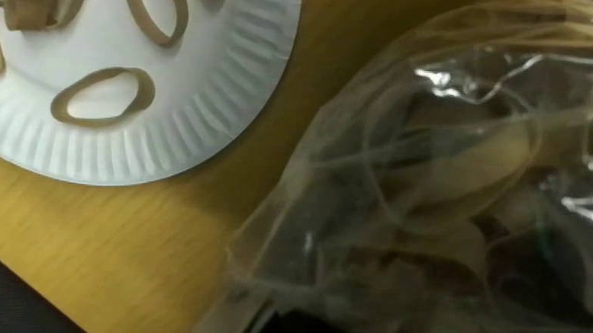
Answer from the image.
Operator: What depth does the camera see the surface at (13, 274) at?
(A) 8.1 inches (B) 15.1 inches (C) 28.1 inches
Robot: B
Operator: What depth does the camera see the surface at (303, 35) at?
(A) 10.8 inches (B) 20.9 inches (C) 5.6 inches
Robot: A
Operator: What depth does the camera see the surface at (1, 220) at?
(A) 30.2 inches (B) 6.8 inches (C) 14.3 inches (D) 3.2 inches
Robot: C
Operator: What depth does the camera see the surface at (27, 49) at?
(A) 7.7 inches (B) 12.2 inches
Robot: B
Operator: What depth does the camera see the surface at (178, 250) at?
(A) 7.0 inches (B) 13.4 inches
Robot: B
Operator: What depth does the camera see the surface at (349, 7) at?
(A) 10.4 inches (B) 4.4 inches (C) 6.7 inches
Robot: A
